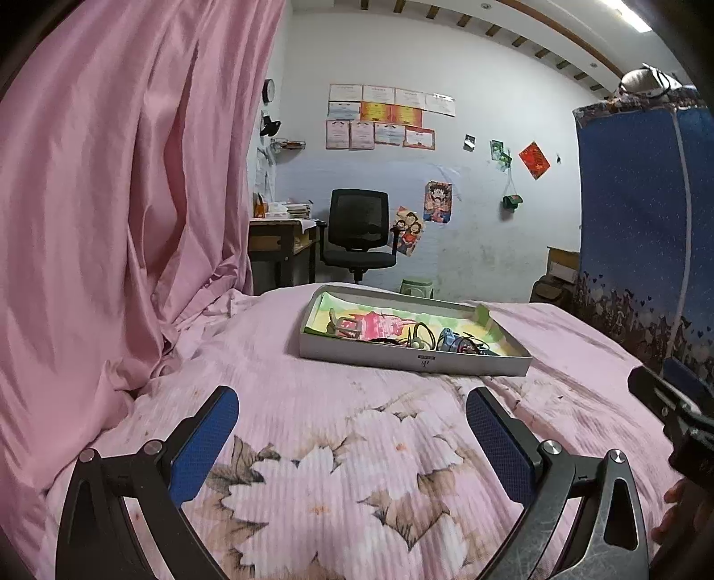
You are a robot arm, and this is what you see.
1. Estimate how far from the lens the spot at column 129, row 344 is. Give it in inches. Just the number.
14.7
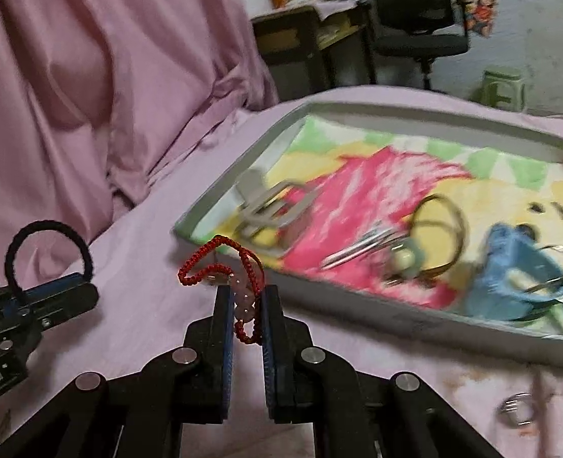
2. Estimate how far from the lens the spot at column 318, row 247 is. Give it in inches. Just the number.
8.5
